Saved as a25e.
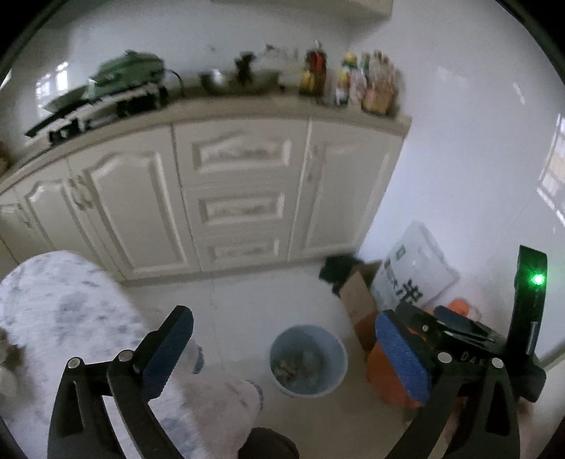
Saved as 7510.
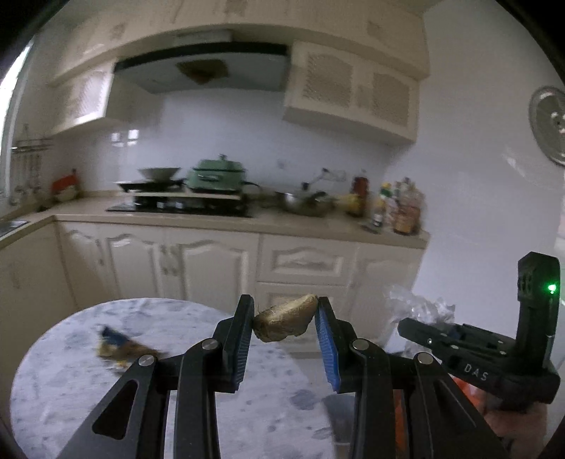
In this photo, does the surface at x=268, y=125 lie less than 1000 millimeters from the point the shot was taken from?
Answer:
Nope.
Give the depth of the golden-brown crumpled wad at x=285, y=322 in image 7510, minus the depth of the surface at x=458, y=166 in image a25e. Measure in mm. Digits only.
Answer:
-392
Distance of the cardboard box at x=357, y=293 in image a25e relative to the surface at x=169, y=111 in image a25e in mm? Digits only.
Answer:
954
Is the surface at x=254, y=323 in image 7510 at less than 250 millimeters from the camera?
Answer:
Yep.
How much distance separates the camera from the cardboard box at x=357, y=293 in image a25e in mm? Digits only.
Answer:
920
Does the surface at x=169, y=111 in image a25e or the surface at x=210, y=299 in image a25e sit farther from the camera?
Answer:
surface at x=210, y=299 in image a25e
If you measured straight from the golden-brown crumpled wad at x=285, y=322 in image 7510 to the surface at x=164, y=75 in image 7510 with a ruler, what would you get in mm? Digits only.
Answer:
1456
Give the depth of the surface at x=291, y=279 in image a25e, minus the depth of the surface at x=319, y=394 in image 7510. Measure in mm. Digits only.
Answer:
846
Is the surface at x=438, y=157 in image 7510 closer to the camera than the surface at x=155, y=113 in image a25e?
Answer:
Nope.
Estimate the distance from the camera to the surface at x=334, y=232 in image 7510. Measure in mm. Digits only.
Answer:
917
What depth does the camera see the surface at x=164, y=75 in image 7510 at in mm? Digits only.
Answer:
882
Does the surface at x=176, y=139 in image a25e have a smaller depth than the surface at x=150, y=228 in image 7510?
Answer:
Yep.
